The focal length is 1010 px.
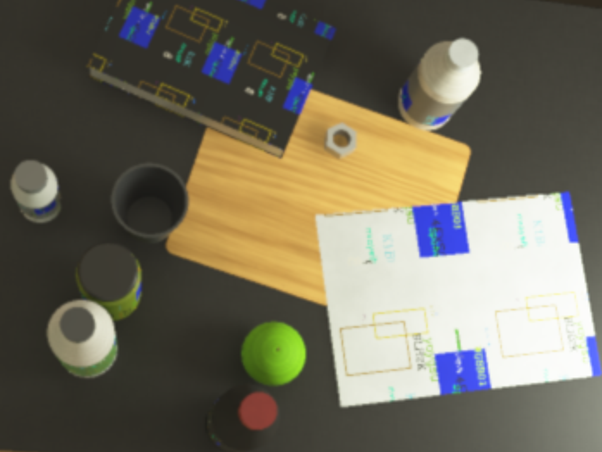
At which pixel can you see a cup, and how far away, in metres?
(150, 202), 1.079 metres

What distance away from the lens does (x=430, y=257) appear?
1116mm

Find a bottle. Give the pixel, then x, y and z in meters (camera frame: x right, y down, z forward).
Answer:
(440, 83), at (0.143, -0.146, 1.049)

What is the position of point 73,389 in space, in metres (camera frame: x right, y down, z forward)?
(-0.233, 0.167, 1.024)

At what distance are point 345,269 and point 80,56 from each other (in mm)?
370

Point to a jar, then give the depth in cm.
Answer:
(109, 278), 93.8 cm

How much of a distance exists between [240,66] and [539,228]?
1.244 ft

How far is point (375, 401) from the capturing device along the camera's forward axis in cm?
106.8

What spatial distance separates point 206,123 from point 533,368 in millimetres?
448

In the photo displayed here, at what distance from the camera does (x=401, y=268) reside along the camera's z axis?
1108mm

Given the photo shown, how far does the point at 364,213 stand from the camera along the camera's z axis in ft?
3.665

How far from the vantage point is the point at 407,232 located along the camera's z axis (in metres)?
1.120

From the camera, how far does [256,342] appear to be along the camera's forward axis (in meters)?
1.011

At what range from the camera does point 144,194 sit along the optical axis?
1.072 metres

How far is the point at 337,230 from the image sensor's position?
110.7 centimetres

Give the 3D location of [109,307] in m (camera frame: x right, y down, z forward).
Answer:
(-0.183, 0.078, 0.963)
